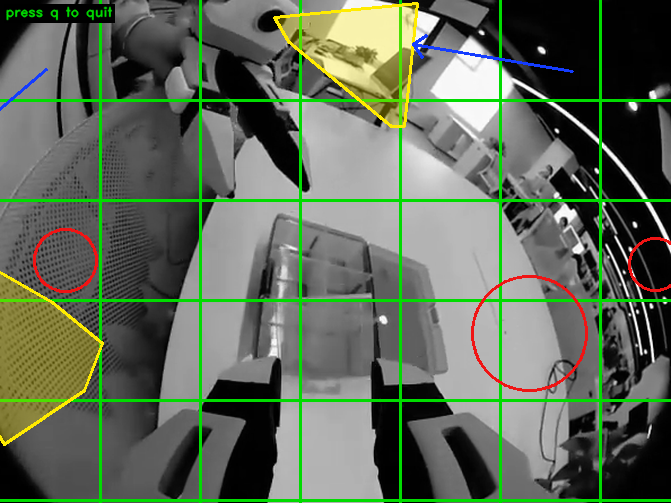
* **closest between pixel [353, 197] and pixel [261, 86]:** Pixel [261, 86].
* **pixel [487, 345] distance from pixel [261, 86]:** 51.5 centimetres.
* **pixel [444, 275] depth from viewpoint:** 42.0 centimetres.
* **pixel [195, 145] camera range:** 8.8 centimetres.
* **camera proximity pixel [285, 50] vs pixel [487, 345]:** Pixel [487, 345].
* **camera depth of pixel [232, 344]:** 20.0 centimetres.
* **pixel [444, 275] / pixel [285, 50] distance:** 252.3 centimetres.
